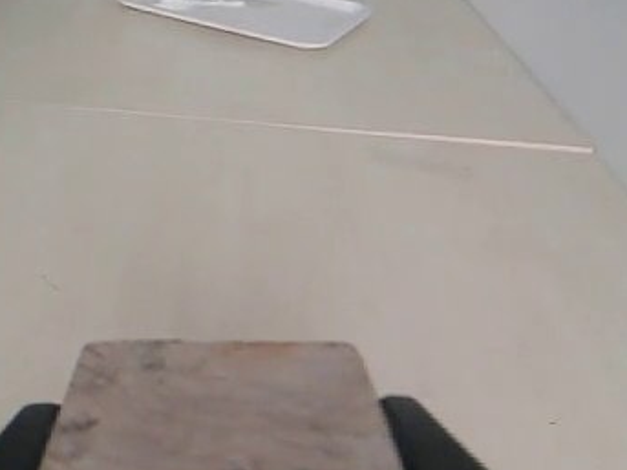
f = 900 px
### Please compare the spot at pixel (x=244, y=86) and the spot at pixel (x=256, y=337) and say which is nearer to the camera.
Between the spot at pixel (x=256, y=337) and the spot at pixel (x=244, y=86), the nearer to the camera turns out to be the spot at pixel (x=256, y=337).

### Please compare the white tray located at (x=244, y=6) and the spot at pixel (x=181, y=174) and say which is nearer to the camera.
Between the spot at pixel (x=181, y=174) and the white tray located at (x=244, y=6), the nearer to the camera turns out to be the spot at pixel (x=181, y=174).

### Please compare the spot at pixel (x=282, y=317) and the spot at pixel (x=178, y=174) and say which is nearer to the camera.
Between the spot at pixel (x=178, y=174) and the spot at pixel (x=282, y=317), the nearer to the camera turns out to be the spot at pixel (x=282, y=317).

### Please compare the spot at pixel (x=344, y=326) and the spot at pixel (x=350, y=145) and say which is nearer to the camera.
Between the spot at pixel (x=350, y=145) and the spot at pixel (x=344, y=326), the nearer to the camera turns out to be the spot at pixel (x=344, y=326).

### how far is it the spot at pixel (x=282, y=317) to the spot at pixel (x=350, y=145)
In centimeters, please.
Measured in 3D, the distance from the spot at pixel (x=282, y=317) to the spot at pixel (x=350, y=145) is 26.0 centimeters.

